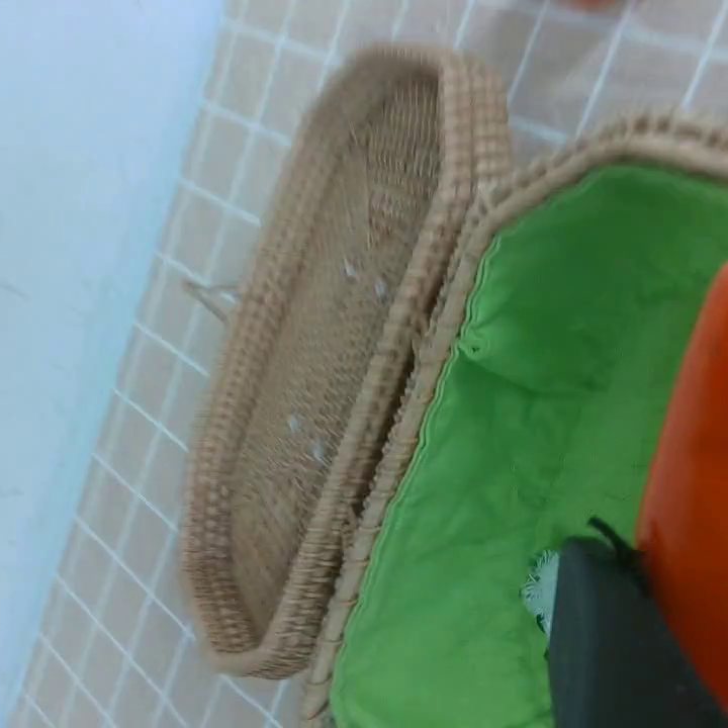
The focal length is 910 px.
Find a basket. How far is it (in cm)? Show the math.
Pixel: (402, 134)
Endpoints: (203, 645), (443, 51)
Size in pixels = √((443 − 203)² + (645 − 51)²) = 641 px
True size ≈ 25.7 cm
Distance from the camera = focal length × true size ÷ size in pixels = 910 × 25.7 ÷ 641 = 36.5 cm
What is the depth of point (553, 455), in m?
0.326
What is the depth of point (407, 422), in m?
0.279
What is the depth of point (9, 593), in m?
0.609
